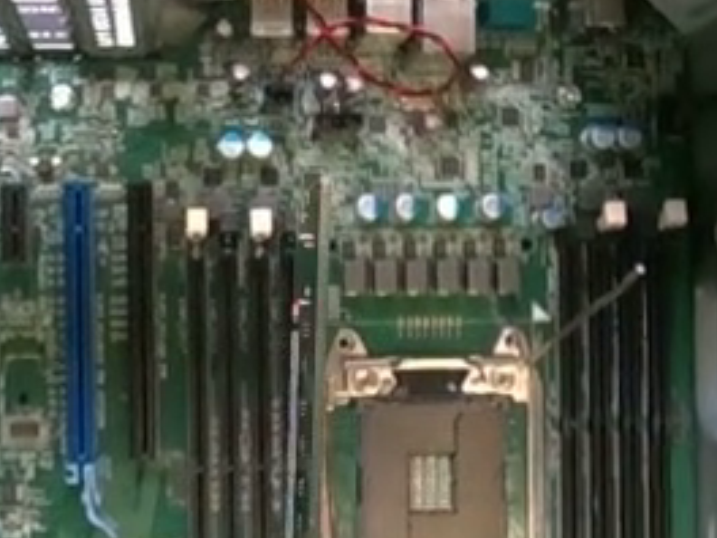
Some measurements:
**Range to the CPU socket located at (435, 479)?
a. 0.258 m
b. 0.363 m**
b. 0.363 m

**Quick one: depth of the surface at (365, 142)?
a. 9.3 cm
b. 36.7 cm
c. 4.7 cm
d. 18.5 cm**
b. 36.7 cm

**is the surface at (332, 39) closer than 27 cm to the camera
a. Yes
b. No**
b. No

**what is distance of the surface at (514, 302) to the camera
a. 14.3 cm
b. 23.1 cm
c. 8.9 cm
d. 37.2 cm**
d. 37.2 cm

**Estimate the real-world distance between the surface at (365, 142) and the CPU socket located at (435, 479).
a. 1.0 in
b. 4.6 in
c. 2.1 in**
b. 4.6 in

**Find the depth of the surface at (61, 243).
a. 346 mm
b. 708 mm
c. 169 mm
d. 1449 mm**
a. 346 mm

